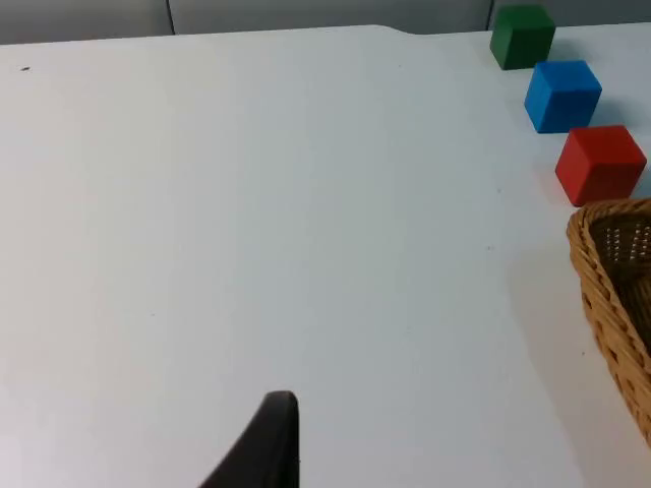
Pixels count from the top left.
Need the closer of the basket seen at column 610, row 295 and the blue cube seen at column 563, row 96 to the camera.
basket
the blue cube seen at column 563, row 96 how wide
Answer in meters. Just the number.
0.070
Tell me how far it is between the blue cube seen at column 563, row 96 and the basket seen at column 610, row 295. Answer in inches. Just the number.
9.9
